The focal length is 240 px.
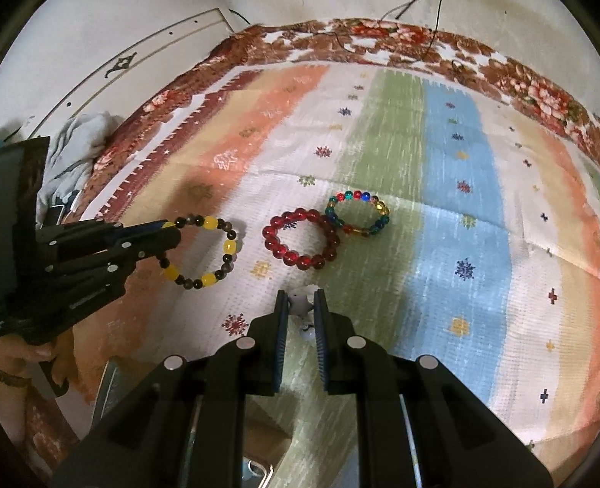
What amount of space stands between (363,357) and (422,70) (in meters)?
0.660

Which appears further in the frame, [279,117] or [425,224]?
[279,117]

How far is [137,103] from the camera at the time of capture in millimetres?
564

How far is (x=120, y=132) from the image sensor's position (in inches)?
18.88

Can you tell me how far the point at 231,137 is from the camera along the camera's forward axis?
0.346 metres

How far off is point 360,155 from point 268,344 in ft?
0.880

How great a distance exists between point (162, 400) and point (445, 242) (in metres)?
0.249

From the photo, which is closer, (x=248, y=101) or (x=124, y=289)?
(x=124, y=289)

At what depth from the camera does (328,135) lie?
0.312 meters

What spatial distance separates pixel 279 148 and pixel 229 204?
11.1 centimetres

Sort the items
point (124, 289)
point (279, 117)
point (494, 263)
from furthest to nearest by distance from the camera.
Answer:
point (279, 117)
point (494, 263)
point (124, 289)

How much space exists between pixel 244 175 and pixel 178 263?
0.458ft

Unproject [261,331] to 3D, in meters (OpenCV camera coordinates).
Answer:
(-0.015, 0.035, 0.089)

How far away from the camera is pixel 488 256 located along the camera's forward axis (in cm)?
18.7

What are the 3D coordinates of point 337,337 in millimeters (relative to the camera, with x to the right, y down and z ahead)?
(14, 36, 84)

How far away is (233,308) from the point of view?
0.673ft

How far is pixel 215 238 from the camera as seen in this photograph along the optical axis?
9.75 inches

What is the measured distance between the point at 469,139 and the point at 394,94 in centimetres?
17.1

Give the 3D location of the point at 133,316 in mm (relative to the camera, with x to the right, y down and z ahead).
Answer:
(-185, 82, 205)

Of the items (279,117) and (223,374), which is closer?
(223,374)

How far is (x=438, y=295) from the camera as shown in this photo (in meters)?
0.183

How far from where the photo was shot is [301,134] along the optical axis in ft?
1.052

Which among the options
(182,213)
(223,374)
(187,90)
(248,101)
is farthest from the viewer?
(187,90)
